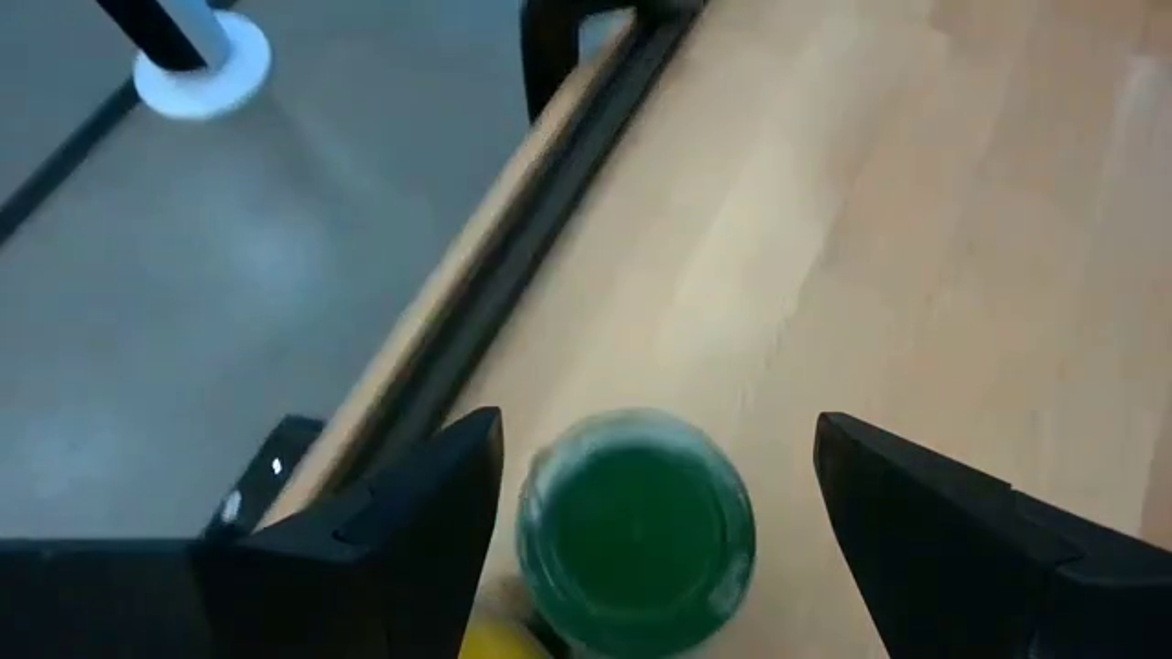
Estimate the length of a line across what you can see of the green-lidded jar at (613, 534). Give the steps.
Physical span ≈ 4.3 cm
Endpoints: (519, 534), (753, 534)
Apparent span = 753 - 519 = 234 px
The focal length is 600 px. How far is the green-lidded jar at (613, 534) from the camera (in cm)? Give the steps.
Depth = focal length × physical span / apparent span = 600 × 4.3 / 234 = 11.0 cm
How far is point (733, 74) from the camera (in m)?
0.276
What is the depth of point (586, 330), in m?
0.234
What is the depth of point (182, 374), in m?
1.099
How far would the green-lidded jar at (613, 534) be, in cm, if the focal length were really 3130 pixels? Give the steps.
Depth = focal length × physical span / apparent span = 3130 × 4.3 / 234 = 57.5 cm
